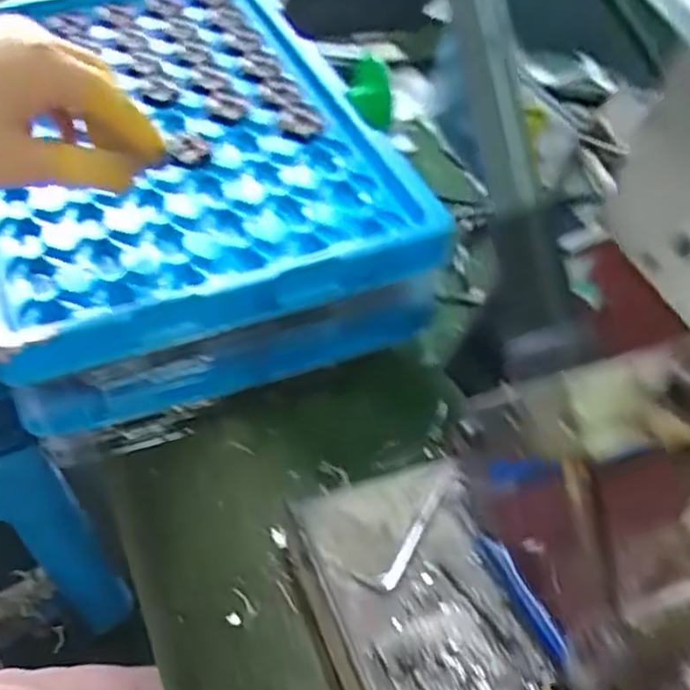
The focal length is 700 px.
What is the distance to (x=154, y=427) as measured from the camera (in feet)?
1.427

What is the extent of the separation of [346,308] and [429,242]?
2.33 inches

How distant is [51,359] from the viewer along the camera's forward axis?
0.356 m

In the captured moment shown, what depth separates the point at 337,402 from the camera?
0.467 meters

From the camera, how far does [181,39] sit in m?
0.577

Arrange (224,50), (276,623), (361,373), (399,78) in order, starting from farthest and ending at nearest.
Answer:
(399,78), (224,50), (361,373), (276,623)

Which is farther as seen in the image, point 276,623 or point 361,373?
point 361,373

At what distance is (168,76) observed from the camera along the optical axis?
53.4 cm

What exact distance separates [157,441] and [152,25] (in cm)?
34.4

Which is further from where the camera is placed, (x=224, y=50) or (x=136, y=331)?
(x=224, y=50)

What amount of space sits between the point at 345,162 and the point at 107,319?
0.656 feet

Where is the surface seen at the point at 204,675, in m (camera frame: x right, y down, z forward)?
(-0.076, 0.178, 0.344)

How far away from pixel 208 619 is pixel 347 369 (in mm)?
185

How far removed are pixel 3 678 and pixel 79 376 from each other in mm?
294

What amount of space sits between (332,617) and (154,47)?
44.9cm

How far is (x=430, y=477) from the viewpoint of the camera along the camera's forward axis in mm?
379

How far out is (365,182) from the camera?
0.477 meters

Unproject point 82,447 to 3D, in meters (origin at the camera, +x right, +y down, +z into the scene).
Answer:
(-0.164, 0.064, 0.411)

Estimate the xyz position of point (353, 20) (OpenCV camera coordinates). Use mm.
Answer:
(-1, -350, 869)

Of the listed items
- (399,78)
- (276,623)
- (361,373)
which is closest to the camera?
(276,623)

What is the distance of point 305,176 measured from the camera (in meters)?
0.482

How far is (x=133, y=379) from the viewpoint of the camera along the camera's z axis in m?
0.388
